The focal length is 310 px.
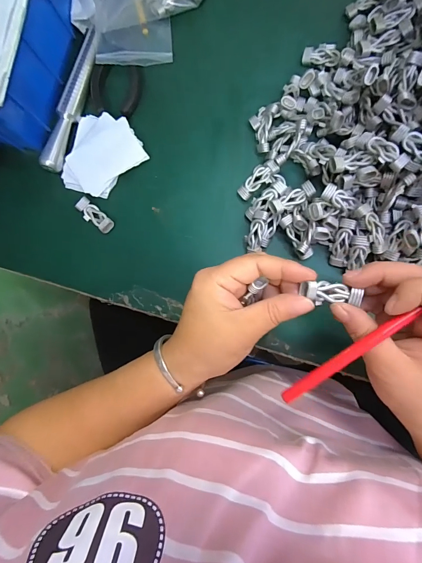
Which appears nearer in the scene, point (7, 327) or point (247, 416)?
point (247, 416)

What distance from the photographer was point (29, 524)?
15.4 cm

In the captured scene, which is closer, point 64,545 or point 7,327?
point 64,545

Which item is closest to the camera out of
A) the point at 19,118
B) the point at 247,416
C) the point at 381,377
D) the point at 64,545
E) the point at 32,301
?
the point at 64,545

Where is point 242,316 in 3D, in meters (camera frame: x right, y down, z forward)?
(0.022, 0.024, 0.212)

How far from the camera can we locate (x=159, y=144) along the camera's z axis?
0.33 metres

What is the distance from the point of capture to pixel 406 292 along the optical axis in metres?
0.19

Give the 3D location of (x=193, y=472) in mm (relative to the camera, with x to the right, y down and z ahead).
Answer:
(-10, 108, 174)

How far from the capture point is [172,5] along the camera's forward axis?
1.070ft

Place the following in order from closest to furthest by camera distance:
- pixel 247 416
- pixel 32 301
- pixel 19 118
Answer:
1. pixel 247 416
2. pixel 19 118
3. pixel 32 301

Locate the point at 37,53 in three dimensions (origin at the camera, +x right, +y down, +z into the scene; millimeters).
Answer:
(-169, -222, 300)

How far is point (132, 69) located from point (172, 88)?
0.156 feet

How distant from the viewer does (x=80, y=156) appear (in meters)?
0.34

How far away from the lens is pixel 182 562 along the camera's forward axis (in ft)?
0.45

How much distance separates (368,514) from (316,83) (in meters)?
0.35

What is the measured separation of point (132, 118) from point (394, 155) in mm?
259

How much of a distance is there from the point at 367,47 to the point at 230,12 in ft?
0.51

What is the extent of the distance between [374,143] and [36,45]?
0.33 metres

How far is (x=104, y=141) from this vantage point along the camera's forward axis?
0.33 metres

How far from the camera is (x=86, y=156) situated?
13.12 inches

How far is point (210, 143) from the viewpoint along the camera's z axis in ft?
1.07

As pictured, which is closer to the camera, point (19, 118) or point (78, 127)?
point (19, 118)

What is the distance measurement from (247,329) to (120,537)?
0.13 metres
